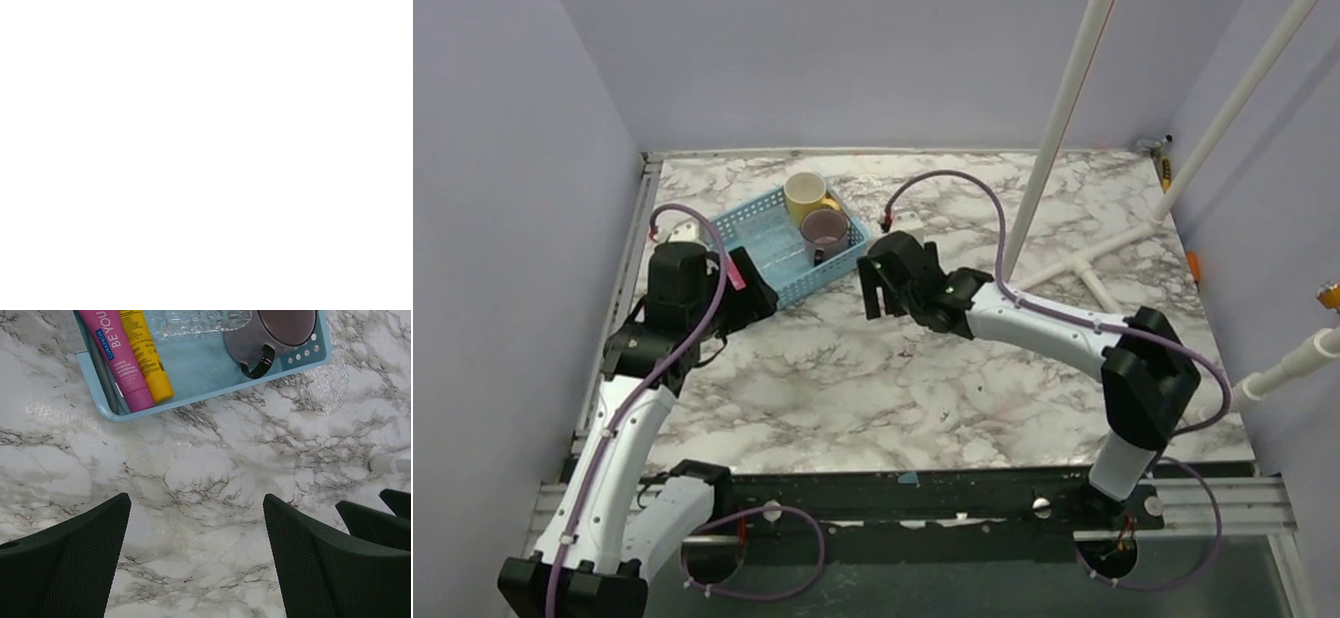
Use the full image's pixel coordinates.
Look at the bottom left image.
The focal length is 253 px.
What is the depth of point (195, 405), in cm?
34.3
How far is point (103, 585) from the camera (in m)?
0.114
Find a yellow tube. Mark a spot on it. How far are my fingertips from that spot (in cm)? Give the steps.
Where the fingertips would meet: at (196, 498), depth ≈ 14.9 cm
Yellow tube: at (149, 355), depth ≈ 28.7 cm
Forward = object depth − fingertip depth = 28.7 − 14.9 = 13.8 cm
Right of the fingertips ≈ -6.0 cm
Down from the fingertips ≈ -14.7 cm
Straight-line distance = √(forward² + right² + down²) = √(13.8² + (-6.0)² + (-14.7)²) = 21.0 cm
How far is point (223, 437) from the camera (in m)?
0.362
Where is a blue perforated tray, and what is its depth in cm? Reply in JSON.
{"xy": [211, 393], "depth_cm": 26.2}
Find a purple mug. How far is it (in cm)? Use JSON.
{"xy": [276, 336], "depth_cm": 28.0}
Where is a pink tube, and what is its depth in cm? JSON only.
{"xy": [116, 355], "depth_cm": 26.6}
